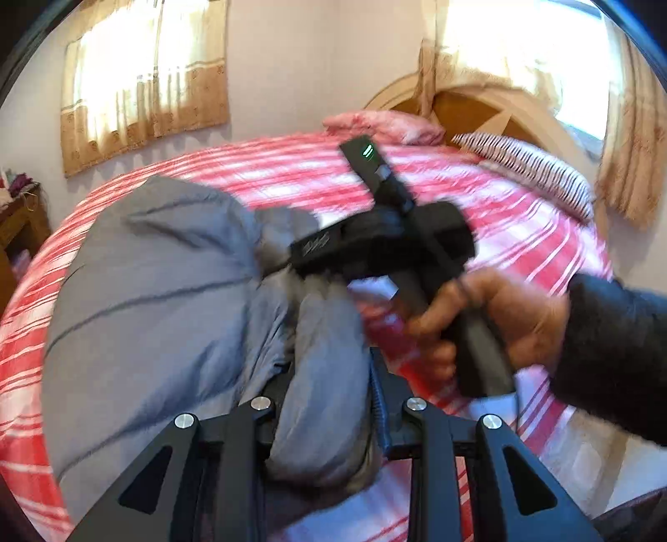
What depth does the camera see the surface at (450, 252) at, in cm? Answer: 13.2 cm.
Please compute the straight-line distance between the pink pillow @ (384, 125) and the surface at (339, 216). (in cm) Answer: Approximately 92.8 cm.
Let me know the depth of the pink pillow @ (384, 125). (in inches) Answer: Around 39.5 in.
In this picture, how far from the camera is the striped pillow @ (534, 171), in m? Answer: About 0.615 m from the camera.
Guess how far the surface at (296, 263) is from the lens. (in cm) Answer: I'd say 13.4 cm.
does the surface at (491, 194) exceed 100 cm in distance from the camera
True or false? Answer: false
